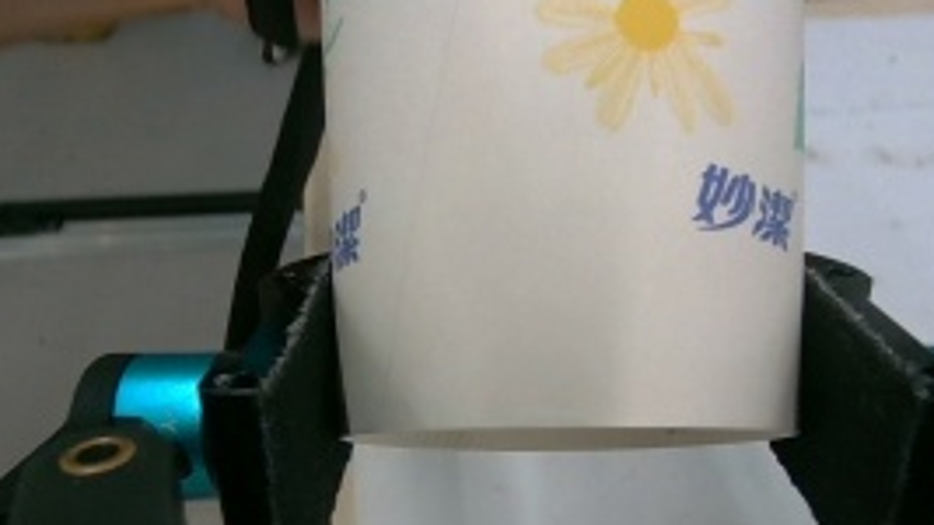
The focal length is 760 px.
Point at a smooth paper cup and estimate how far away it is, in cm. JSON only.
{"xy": [561, 148], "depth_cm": 7.2}
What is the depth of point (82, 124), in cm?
162.4
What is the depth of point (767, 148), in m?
0.079
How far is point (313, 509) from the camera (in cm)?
8.4
